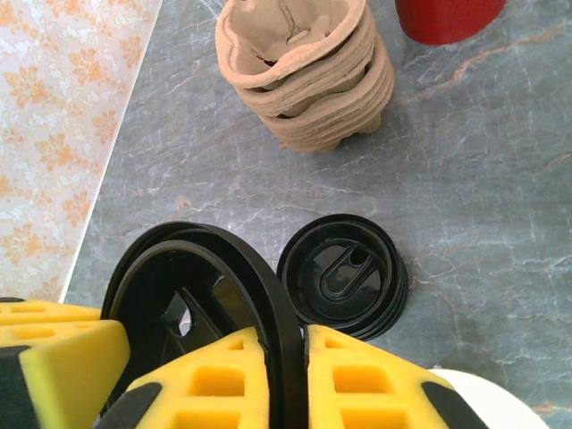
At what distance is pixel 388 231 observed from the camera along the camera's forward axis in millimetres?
293

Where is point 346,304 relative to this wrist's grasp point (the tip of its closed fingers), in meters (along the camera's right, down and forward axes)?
(0.040, 0.031, 0.155)

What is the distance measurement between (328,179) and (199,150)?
0.580 ft

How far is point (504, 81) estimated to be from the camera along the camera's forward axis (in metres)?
0.278

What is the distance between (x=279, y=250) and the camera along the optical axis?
0.337 meters

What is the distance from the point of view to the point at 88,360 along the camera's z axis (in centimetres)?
10.3

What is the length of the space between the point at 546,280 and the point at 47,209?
2.000 feet

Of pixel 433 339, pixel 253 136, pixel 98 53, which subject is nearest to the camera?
pixel 433 339

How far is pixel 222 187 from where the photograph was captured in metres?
0.390

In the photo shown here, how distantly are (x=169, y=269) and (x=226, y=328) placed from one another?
28 mm

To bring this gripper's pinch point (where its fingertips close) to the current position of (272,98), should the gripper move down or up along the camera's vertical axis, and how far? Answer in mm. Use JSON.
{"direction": "up", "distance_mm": 111}

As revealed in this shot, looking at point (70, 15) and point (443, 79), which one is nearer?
point (443, 79)

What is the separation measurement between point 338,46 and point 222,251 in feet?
0.556

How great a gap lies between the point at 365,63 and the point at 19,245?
53.0cm

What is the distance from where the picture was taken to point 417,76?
0.315 meters

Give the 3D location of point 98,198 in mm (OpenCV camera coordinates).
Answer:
(-272, -18, 494)

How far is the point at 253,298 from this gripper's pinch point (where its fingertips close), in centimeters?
1.8

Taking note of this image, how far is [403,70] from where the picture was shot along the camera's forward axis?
1.059ft

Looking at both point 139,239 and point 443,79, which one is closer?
point 139,239

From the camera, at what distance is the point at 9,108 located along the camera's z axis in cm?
46.2

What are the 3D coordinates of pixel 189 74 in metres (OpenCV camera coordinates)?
(-0.135, -0.184, 0.467)

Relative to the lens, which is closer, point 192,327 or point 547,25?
point 192,327

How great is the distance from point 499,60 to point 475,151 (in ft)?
0.266

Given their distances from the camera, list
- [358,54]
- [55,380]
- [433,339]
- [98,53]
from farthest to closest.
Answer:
[98,53] → [433,339] → [358,54] → [55,380]

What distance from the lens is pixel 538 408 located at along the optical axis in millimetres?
221

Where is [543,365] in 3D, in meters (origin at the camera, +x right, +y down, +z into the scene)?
(0.165, 0.100, 0.224)

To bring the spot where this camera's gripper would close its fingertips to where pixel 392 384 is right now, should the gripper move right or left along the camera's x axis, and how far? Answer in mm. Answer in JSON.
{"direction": "right", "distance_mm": 19}
